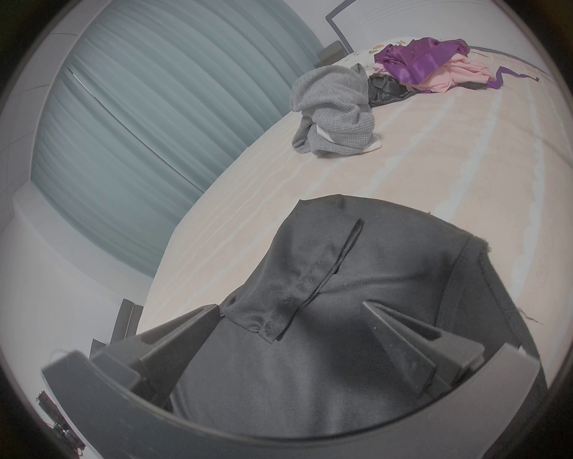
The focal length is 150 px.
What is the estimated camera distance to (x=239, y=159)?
0.842m

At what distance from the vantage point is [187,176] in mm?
1214

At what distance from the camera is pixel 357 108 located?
0.523ft

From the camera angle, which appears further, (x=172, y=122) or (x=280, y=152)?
(x=172, y=122)

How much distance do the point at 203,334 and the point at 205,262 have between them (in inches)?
10.65

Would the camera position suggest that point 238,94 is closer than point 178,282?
No

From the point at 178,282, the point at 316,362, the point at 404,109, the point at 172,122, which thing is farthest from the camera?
the point at 172,122

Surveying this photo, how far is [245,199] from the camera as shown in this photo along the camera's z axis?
357 mm

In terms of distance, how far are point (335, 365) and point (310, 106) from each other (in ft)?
1.063

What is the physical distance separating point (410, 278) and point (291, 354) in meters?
0.104

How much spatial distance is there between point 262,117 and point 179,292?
4.395ft

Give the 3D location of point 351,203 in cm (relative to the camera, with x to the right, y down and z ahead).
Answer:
(6.3, -2.6, 14.3)

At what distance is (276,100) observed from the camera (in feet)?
3.429

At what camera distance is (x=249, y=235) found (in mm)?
246

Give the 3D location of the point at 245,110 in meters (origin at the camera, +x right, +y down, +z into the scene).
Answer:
(-0.325, -0.959, 1.037)

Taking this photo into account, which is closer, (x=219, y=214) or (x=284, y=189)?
(x=284, y=189)

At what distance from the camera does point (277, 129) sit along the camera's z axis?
0.685 metres

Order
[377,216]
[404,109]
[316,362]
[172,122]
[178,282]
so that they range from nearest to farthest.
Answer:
[316,362]
[377,216]
[404,109]
[178,282]
[172,122]

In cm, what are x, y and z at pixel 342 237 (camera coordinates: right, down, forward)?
(4.9, 0.6, 13.0)

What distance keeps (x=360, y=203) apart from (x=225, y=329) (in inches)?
7.99

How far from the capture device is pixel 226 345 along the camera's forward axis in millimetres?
143

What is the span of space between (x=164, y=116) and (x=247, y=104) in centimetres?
68.7

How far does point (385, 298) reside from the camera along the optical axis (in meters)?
0.085
